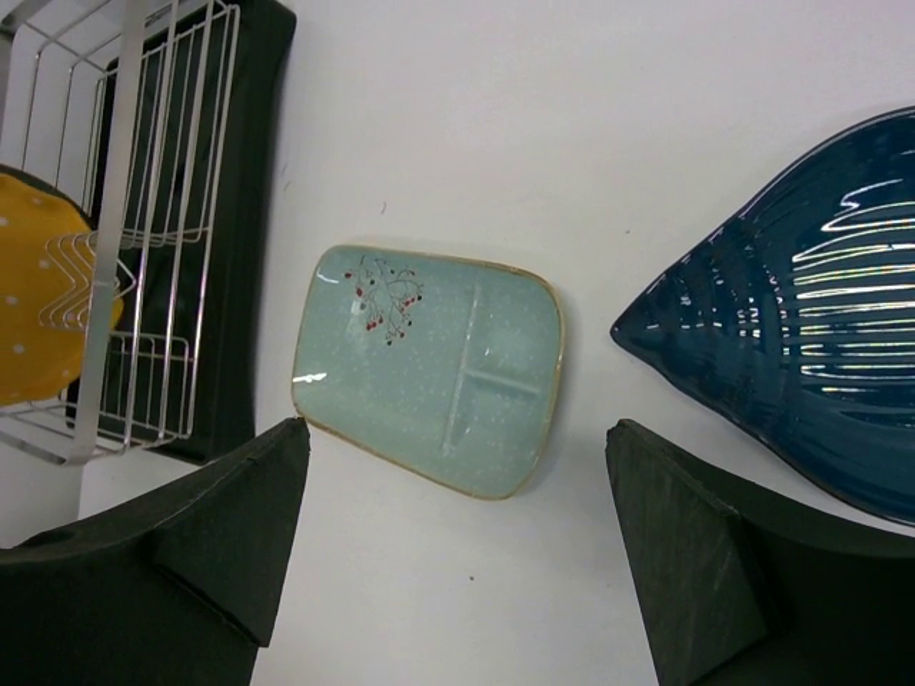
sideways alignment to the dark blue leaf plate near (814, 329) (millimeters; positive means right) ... 154
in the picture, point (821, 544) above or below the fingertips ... below
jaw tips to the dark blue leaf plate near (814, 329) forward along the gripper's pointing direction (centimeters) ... 8
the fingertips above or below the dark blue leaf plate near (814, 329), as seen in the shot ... below
